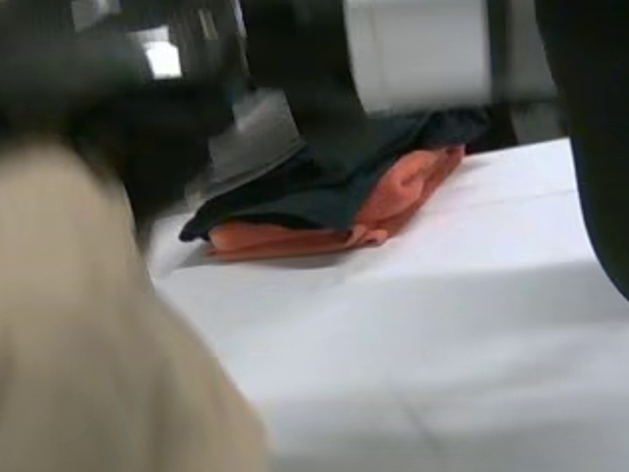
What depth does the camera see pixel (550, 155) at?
71.8 cm
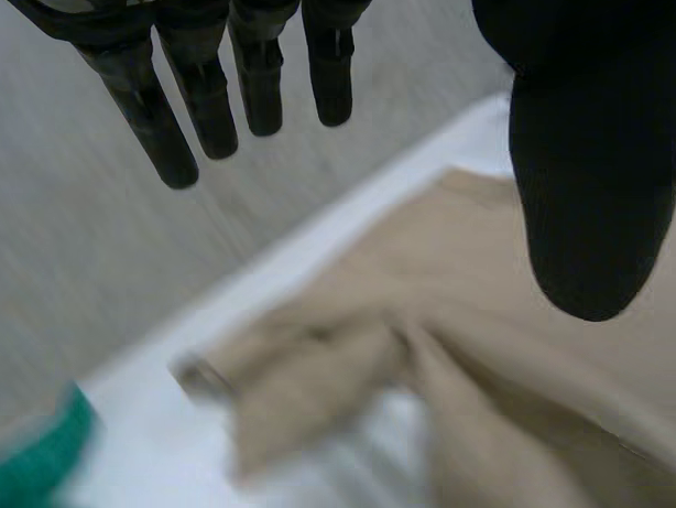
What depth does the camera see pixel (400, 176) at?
75.8 cm
